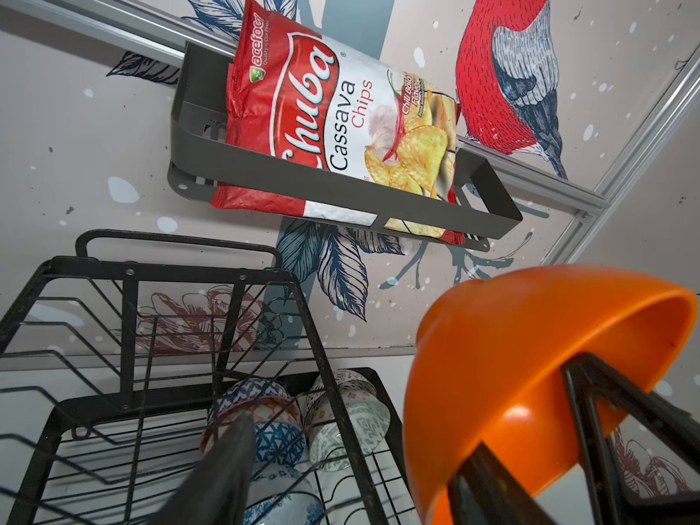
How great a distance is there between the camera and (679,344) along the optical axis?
111 millimetres

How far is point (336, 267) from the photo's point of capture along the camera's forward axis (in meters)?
0.544

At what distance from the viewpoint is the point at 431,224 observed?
0.340 meters

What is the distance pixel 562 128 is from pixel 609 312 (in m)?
0.612

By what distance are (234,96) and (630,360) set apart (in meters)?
0.311

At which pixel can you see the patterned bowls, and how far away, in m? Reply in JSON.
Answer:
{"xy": [278, 443], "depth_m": 0.320}

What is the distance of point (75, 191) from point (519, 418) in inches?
18.79

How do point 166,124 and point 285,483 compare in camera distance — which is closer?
point 285,483

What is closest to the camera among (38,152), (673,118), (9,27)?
(9,27)

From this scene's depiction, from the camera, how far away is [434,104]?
1.049 feet

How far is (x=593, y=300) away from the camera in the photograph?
0.253ft

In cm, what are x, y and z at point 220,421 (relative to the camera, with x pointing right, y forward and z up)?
(-14.2, 32.5, -16.3)

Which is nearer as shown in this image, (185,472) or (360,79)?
(360,79)

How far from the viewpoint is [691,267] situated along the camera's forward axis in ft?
1.731

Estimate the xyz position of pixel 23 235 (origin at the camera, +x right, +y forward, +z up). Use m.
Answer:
(-0.390, 0.345, 0.031)

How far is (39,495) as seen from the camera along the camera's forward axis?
27.3 centimetres

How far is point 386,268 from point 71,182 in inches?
18.87

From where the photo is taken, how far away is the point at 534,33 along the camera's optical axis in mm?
431
